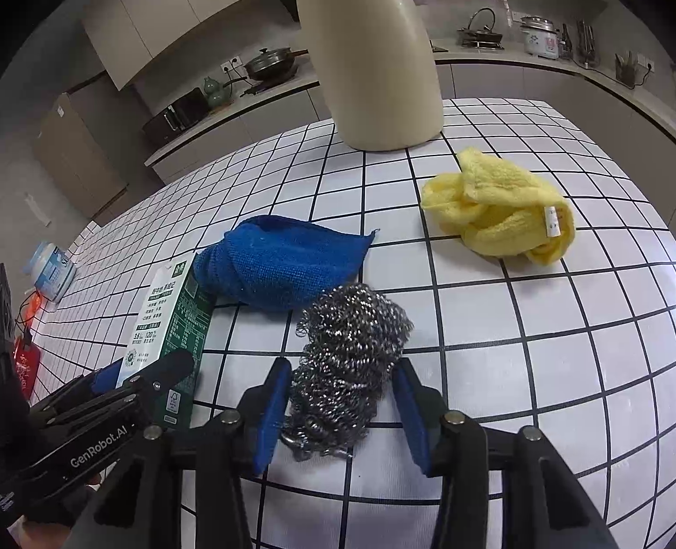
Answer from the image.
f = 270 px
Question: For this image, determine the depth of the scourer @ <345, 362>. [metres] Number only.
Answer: 0.095

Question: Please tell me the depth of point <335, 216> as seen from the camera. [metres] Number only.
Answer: 0.216

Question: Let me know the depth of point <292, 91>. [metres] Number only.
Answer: 1.215

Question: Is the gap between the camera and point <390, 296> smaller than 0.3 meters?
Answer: Yes

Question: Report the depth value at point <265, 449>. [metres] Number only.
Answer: 0.064

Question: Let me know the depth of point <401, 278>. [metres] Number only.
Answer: 0.160

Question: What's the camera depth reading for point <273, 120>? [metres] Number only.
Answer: 1.343

